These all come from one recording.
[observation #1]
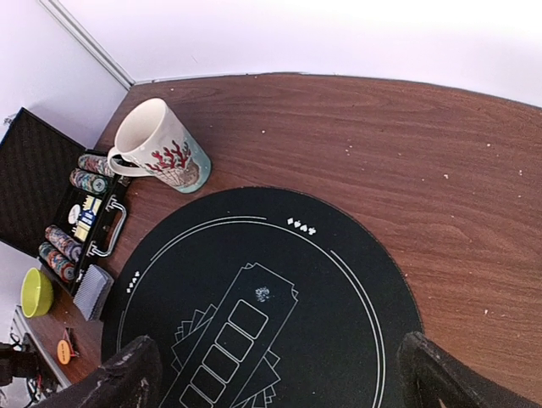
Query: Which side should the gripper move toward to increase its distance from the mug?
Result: right
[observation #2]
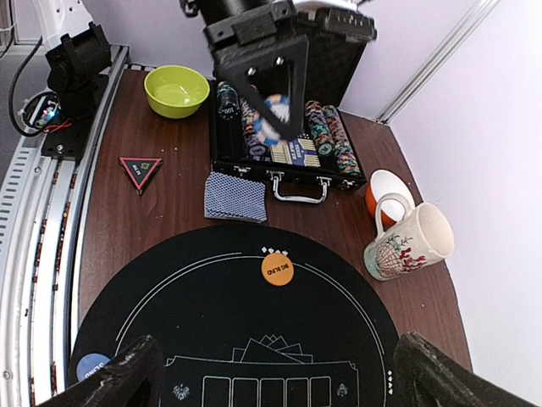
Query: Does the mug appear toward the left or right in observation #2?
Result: right
